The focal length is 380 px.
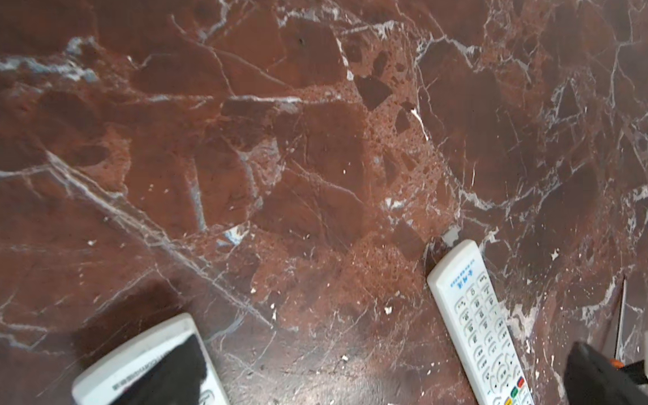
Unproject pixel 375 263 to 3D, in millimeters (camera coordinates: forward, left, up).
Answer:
(276, -38, -39)

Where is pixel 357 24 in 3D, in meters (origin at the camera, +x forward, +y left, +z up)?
(0.255, -0.024, 0.117)

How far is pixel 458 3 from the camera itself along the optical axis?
0.30 meters

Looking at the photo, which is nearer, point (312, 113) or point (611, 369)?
point (611, 369)

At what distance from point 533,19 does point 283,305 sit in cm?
34.3

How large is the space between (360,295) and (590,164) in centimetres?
33.2

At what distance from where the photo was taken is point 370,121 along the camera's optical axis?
26.5 cm

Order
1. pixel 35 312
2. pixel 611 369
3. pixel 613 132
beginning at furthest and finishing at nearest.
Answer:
pixel 613 132 → pixel 35 312 → pixel 611 369

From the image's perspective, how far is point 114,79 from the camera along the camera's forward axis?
0.651ft

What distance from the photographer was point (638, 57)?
1.493 feet

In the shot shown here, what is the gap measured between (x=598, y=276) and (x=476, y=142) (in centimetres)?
25.6

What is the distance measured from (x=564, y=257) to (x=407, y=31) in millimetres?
289

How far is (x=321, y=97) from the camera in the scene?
0.812ft

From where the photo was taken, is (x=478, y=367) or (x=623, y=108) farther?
(x=623, y=108)

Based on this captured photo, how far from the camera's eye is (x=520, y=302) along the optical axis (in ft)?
1.17

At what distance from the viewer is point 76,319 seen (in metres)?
0.20

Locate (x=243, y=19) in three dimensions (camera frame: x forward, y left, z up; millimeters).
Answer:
(222, 46, 101)

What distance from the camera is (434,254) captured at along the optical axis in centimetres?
30.1

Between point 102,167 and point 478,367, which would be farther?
point 478,367

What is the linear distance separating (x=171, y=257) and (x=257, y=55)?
11.5 centimetres

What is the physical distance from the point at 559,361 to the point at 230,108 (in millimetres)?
402

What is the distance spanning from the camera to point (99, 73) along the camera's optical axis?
195 millimetres

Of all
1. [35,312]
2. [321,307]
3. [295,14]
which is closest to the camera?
[35,312]
